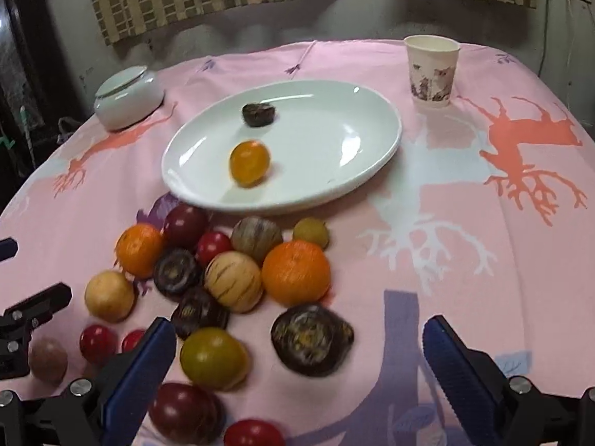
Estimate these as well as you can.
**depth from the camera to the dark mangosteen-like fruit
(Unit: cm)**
17.2

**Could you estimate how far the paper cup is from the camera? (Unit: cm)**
31.7

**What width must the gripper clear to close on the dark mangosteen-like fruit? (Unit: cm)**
4.7

